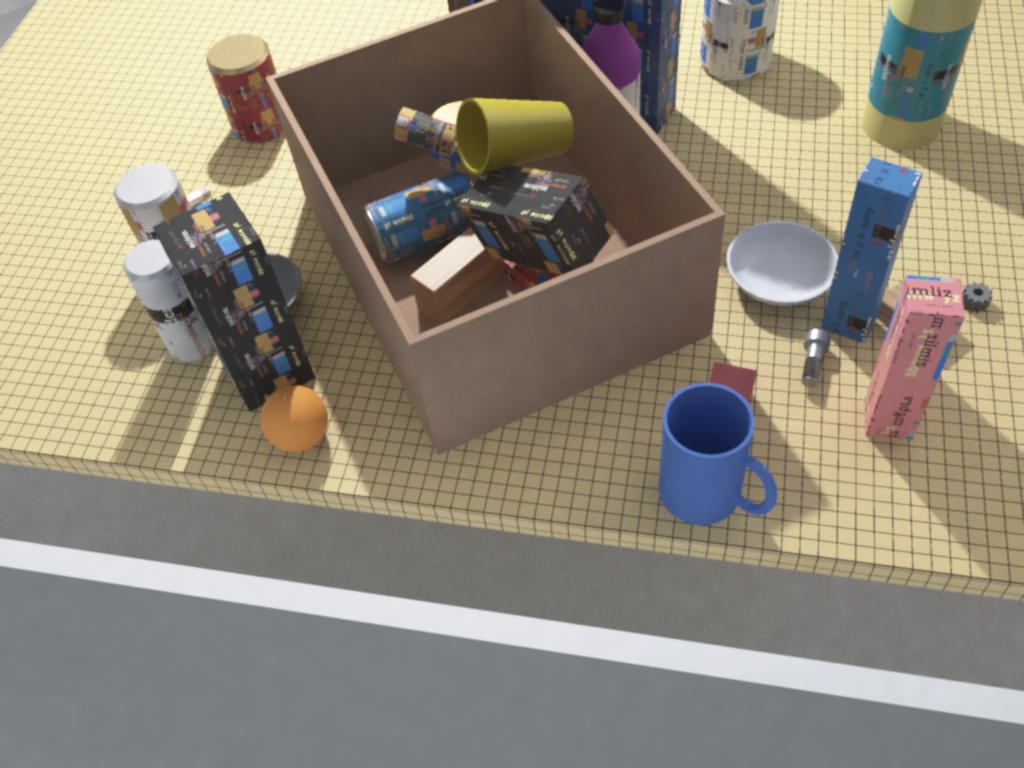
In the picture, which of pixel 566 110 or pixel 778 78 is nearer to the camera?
pixel 566 110

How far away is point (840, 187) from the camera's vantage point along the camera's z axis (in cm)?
114.9

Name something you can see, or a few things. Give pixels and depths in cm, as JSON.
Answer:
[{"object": "box", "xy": [236, 298], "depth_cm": 91.9}, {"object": "can", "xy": [245, 86], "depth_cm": 120.0}]

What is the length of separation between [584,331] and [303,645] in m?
0.377

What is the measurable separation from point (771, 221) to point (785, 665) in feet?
1.891

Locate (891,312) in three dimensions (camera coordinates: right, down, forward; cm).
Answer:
(37.2, -7.0, 101.7)

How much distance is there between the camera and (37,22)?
1464 mm

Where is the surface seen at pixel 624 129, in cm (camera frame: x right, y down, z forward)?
(11.1, -25.0, 102.1)

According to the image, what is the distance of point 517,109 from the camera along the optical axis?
3.253 ft

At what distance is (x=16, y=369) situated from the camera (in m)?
1.091

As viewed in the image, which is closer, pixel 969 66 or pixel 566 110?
pixel 566 110

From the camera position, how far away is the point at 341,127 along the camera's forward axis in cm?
115.1

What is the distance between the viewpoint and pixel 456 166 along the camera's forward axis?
1102mm

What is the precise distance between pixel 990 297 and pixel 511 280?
47.9 centimetres

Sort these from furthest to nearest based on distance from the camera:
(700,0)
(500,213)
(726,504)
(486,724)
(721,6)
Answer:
(700,0)
(721,6)
(500,213)
(726,504)
(486,724)

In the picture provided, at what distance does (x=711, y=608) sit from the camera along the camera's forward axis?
1712mm

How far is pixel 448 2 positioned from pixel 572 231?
50.9cm

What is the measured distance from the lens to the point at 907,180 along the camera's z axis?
0.873 meters
